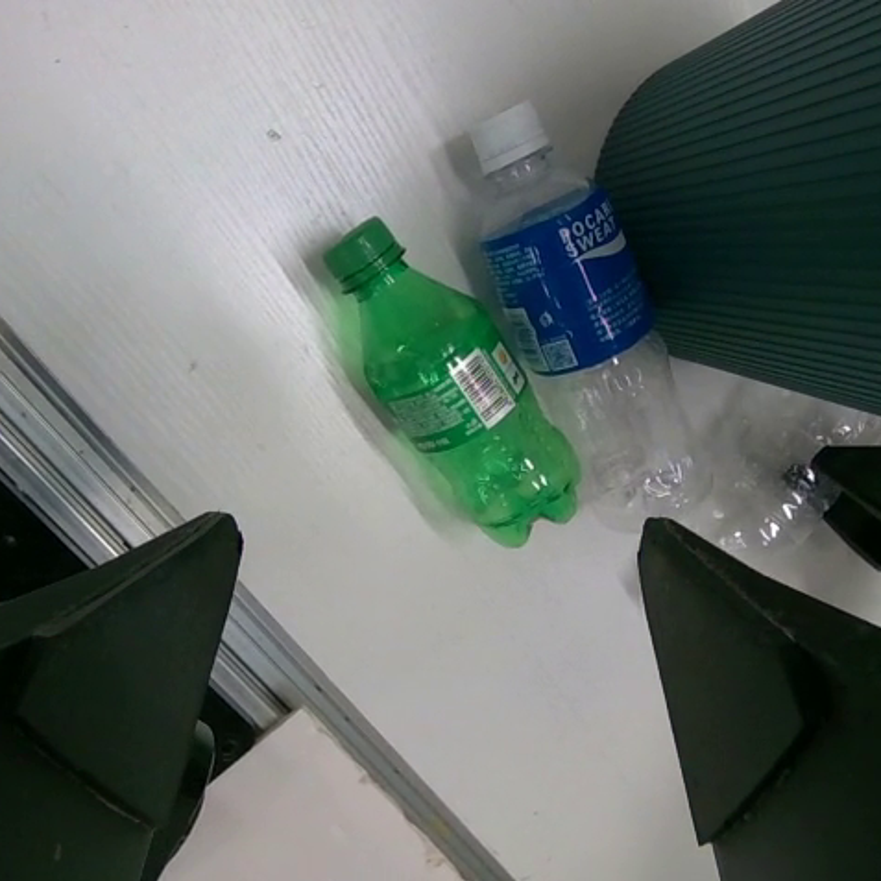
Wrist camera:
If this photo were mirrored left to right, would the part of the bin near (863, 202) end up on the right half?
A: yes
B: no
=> B: no
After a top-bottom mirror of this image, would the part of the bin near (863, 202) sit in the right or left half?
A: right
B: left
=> A: right
